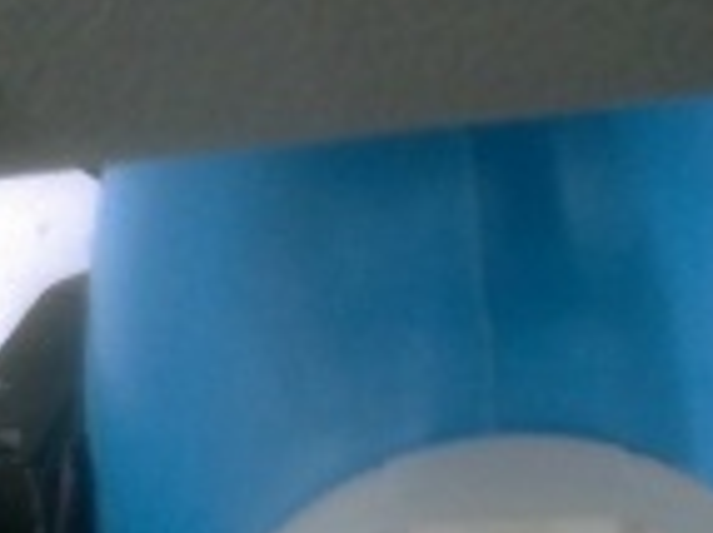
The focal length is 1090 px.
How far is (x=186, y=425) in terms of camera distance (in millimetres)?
76

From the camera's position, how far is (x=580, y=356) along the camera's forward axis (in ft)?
0.230

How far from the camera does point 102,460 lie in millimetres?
81

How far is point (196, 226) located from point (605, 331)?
1.16 inches

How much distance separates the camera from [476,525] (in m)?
0.061

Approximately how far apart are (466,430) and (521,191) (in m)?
0.016

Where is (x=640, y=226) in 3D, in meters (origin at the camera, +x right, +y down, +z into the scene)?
(0.019, -0.003, 0.072)

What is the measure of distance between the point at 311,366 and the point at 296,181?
1.3 cm

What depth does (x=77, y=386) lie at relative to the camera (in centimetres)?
8.6

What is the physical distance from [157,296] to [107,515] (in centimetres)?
1.7

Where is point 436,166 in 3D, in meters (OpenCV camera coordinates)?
(0.005, -0.007, 0.072)

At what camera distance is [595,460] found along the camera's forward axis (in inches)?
2.65

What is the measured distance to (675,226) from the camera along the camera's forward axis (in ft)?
0.239

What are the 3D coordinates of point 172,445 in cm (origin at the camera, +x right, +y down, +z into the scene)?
(-1.3, 1.3, 7.6)

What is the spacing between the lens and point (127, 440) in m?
0.079

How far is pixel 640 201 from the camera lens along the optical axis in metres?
0.073
